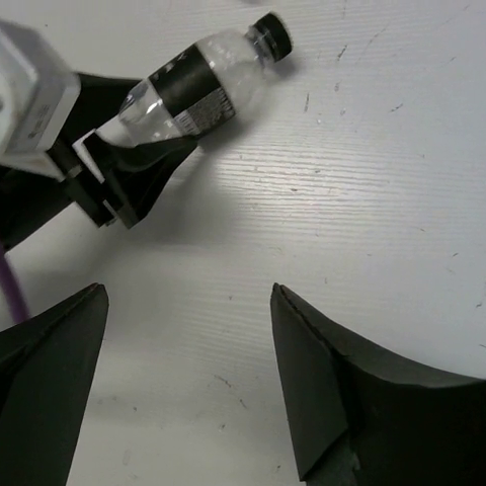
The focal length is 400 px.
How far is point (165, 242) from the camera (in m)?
0.34
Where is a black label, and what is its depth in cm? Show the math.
Location: (195, 98)
Endpoints: (172, 61), (213, 128)
Size in the image = √((213 - 172)² + (128 - 61)²) = 79 px
Physical size ≈ 5.5 cm
Distance from the camera = focal length × physical size / size in the image = 400 × 5.5 / 79 = 27.8 cm
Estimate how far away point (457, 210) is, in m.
0.27
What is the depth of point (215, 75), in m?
0.27
